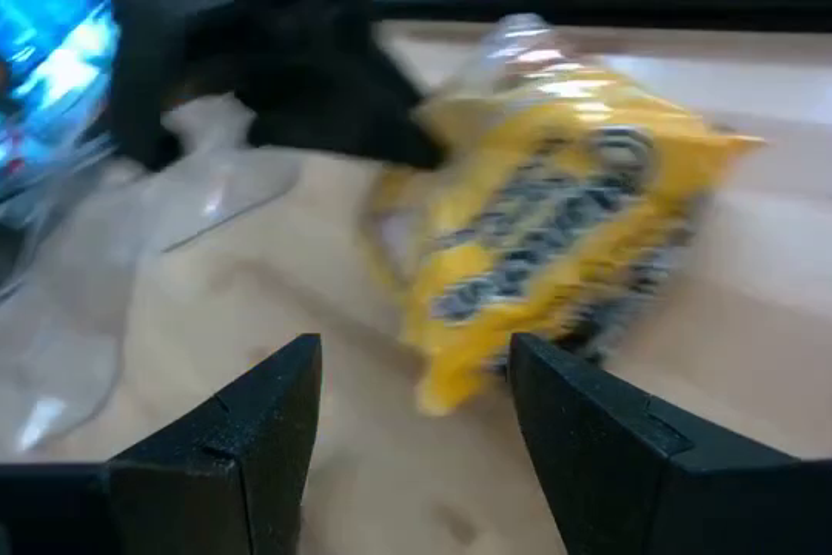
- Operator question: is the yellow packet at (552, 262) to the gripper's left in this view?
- no
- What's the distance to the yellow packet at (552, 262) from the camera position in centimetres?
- 16.6 centimeters
